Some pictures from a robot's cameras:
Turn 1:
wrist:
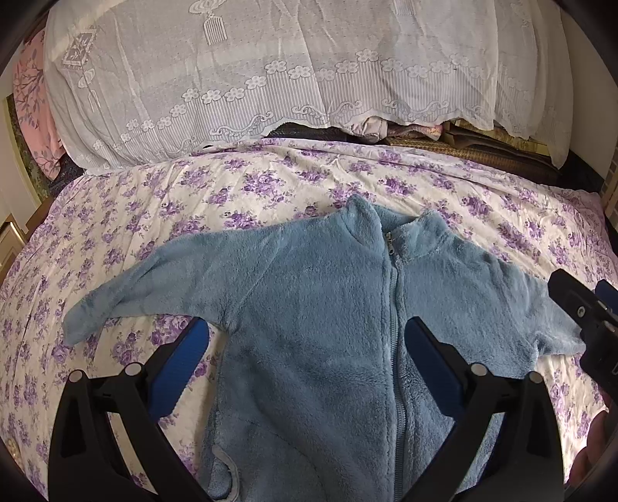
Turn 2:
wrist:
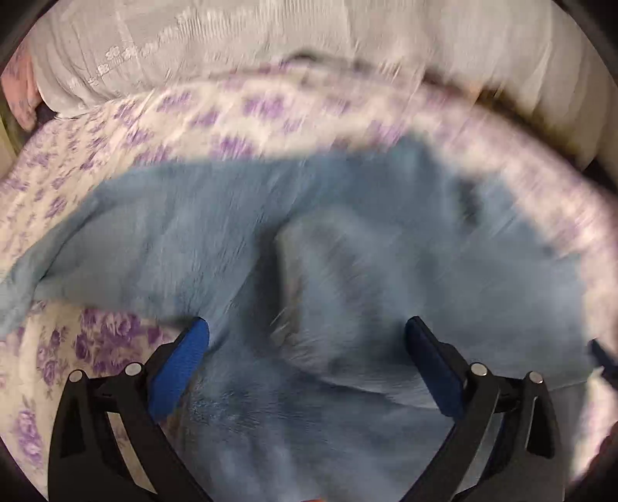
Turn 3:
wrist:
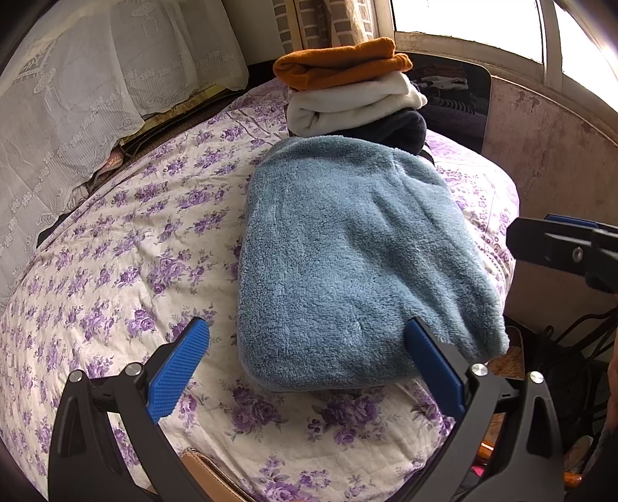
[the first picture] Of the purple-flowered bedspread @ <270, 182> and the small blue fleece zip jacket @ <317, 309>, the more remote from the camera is the purple-flowered bedspread.
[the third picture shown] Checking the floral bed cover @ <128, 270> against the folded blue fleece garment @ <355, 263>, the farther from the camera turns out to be the floral bed cover.
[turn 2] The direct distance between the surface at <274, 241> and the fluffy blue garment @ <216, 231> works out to 35 millimetres.
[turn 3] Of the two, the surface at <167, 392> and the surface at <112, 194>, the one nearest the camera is the surface at <167, 392>.
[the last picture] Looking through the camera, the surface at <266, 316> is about 124 millimetres away.
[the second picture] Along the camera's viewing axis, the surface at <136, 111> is 265 millimetres out.
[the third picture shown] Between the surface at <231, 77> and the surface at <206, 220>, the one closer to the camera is the surface at <206, 220>.
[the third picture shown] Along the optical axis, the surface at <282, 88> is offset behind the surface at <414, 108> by 330 millimetres.
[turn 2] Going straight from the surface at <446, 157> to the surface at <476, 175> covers 42 millimetres.
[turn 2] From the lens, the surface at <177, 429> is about 84 millimetres away.
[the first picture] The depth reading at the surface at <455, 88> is 383 millimetres.
